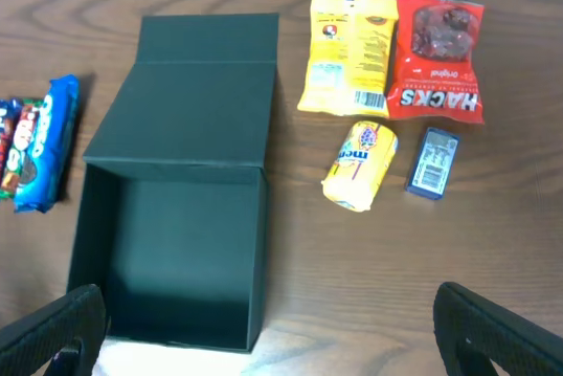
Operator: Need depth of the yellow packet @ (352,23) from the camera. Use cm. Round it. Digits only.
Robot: 43
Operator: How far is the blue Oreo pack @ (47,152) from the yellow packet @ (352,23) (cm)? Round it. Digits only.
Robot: 42
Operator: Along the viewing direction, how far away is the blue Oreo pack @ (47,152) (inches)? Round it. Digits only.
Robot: 17
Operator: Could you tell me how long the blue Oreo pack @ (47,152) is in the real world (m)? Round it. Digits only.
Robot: 0.18
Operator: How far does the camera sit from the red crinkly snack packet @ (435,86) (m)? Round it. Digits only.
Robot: 0.40
